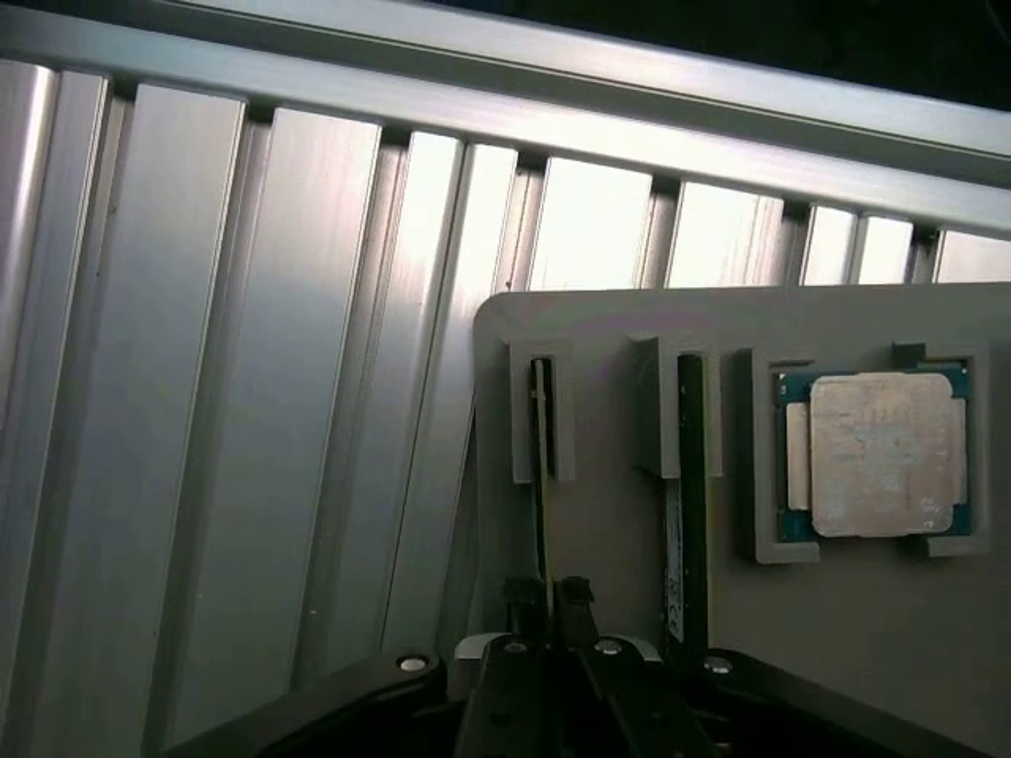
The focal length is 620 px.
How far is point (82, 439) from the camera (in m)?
0.176
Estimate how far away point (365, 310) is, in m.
0.181
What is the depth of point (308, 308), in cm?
17.9
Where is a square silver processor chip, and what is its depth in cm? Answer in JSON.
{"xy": [886, 430], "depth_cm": 16.1}
